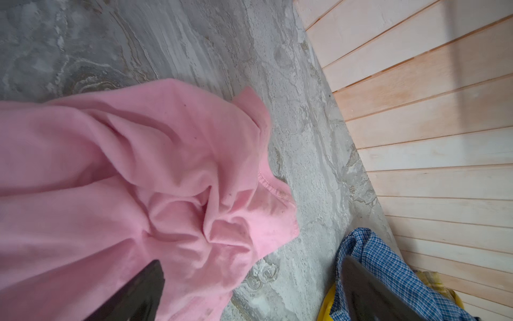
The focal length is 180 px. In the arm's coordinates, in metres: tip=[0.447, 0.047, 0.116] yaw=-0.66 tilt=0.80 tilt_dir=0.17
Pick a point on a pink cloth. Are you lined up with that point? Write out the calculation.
Pink cloth: at (136, 175)
Where the gripper would land if lowered vertically: (206, 239)
Error right in the image ≈ -0.049 m
Error up in the image ≈ 0.047 m
Image right, in the arm's axes = (cos(yaw), sin(yaw)) = (cos(-0.66), sin(-0.66)) = (0.790, -0.613)
Image up, in the arm's axes = (-sin(yaw), cos(yaw)) = (0.613, 0.790)
Move = error right · image right + error up · image up = -0.049 · (0.790, -0.613) + 0.047 · (0.613, 0.790) = (-0.010, 0.067) m
New position = tip + move = (0.447, 0.047) + (-0.010, 0.067) = (0.437, 0.114) m
Distance to move = √((-0.010)² + 0.067²) = 0.068 m
Lined up (within 0.02 m)? 0.068 ≥ 0.02, so no
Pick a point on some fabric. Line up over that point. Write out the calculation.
Fabric: at (362, 244)
Where the gripper would land if lowered vertically: (206, 239)
Error right in the image ≈ 0.296 m
Error up in the image ≈ -0.060 m
Image right, in the arm's axes = (cos(yaw), sin(yaw)) = (cos(-0.66), sin(-0.66)) = (0.790, -0.613)
Image up, in the arm's axes = (-sin(yaw), cos(yaw)) = (0.613, 0.790)
Move = error right · image right + error up · image up = 0.296 · (0.790, -0.613) + (-0.060) · (0.613, 0.790) = (0.197, -0.229) m
New position = tip + move = (0.447, 0.047) + (0.197, -0.229) = (0.644, -0.182) m
Distance to move = √(0.197² + (-0.229)²) = 0.302 m
Lined up before moving (within 0.02 m)? 0.302 ≥ 0.02, so no
